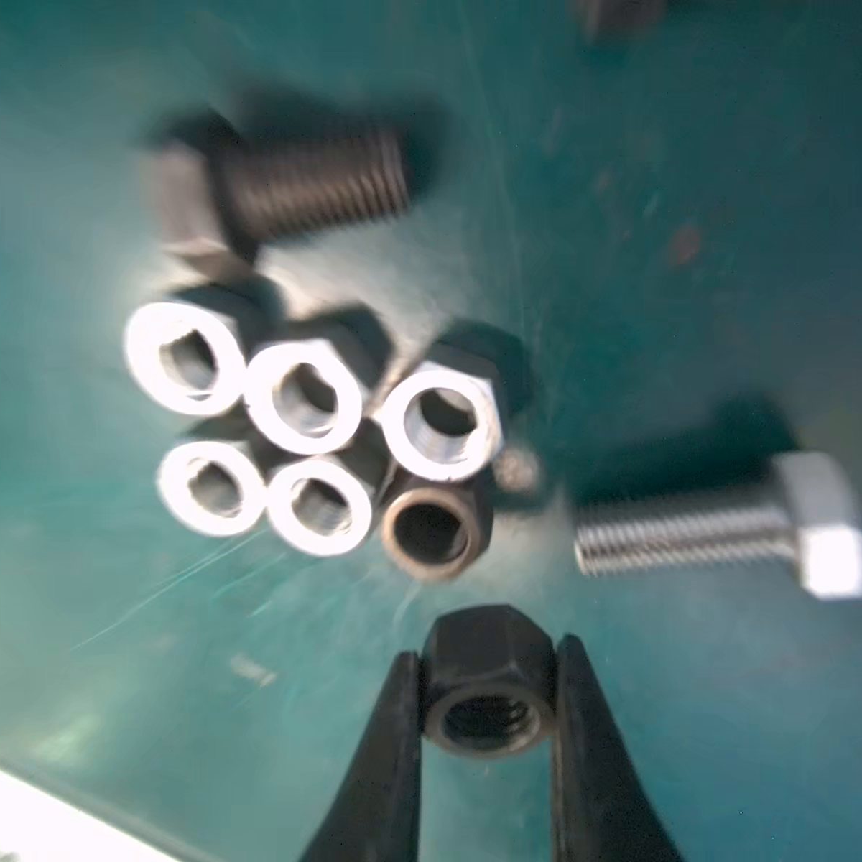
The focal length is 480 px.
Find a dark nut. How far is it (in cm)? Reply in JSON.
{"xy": [439, 518], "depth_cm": 11.0}
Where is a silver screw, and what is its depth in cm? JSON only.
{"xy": [789, 518], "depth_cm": 8.8}
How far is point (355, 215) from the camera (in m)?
0.083
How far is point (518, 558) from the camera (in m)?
0.121
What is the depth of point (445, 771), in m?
0.153
